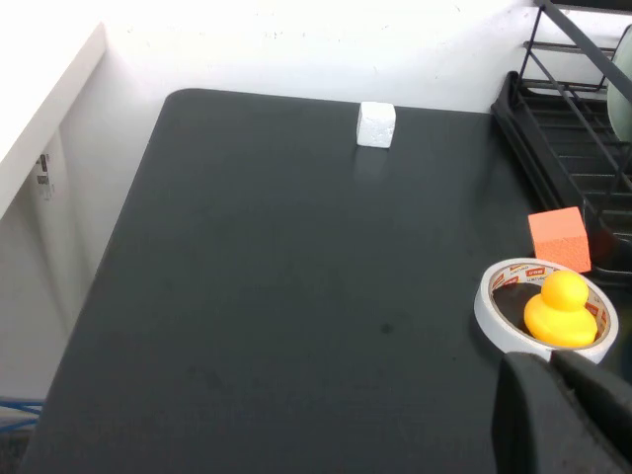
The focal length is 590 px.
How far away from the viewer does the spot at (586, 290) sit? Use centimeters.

41.7 cm

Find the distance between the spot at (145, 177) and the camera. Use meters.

0.531 m

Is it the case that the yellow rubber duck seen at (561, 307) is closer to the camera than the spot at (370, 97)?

yes

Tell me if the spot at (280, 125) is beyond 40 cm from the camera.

yes

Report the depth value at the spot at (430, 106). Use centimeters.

71.1 cm

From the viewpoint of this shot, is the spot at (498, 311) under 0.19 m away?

no

